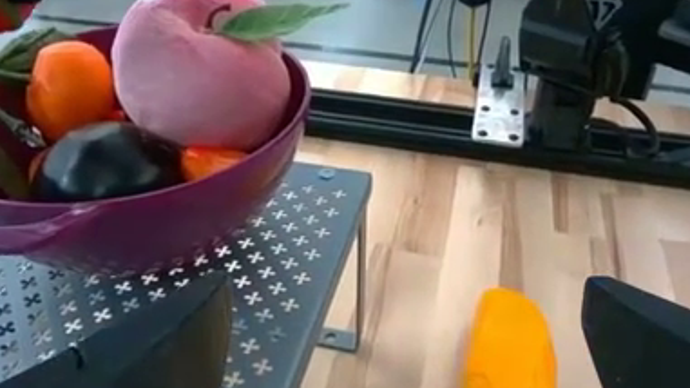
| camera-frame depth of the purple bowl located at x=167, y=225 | 198 mm |
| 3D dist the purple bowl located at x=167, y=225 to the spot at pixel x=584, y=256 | 371 mm |
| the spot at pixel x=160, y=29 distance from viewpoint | 225 mm |
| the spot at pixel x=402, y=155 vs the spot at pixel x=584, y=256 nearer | The spot at pixel x=584, y=256 |
